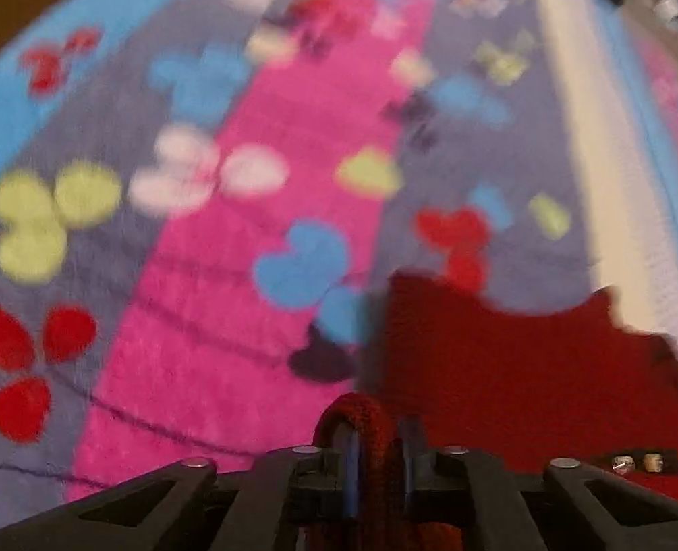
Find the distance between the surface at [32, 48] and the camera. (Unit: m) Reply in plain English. It's roughly 0.256 meters from the lens.
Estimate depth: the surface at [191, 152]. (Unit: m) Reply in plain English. 0.264 meters or so.
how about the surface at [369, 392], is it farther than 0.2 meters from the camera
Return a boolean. true
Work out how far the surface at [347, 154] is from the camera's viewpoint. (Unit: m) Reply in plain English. That's 0.321 meters.
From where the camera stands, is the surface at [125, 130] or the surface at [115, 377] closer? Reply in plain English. The surface at [115, 377], it seems.
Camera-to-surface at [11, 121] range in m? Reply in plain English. Looks like 0.223 meters.
